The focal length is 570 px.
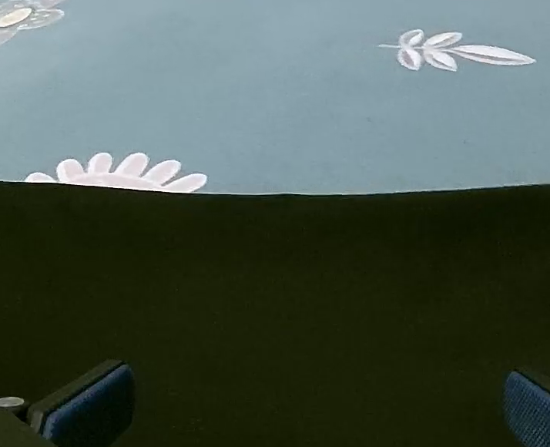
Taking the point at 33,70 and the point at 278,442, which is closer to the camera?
the point at 278,442

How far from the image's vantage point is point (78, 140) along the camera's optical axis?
39.6cm

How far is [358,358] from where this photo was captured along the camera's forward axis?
0.223 m

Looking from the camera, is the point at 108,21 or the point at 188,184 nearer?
the point at 188,184

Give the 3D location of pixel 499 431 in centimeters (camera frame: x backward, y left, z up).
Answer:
(-18.9, -8.1, -7.6)

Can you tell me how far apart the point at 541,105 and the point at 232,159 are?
21.8cm

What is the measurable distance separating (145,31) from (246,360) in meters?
0.414

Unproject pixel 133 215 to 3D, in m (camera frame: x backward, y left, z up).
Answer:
(-0.298, 0.075, 0.004)

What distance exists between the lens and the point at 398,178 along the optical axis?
1.054ft

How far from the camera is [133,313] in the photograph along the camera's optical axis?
25.5 centimetres

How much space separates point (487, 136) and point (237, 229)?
17.5 cm

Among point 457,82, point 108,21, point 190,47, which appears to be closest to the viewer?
point 457,82

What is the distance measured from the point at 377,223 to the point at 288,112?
0.148 m

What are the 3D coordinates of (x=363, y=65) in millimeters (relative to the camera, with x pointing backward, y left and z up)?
(-431, -68, 123)

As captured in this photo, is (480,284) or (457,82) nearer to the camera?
(480,284)

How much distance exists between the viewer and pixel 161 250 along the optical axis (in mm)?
280

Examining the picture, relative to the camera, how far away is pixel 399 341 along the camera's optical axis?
0.742ft

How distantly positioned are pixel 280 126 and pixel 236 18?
8.22 inches

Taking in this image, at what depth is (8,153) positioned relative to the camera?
0.395 m

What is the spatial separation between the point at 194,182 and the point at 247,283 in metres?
0.106

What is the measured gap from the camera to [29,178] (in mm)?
367

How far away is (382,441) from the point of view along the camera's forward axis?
195 millimetres

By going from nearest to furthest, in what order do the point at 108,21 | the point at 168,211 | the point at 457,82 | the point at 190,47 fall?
the point at 168,211 < the point at 457,82 < the point at 190,47 < the point at 108,21
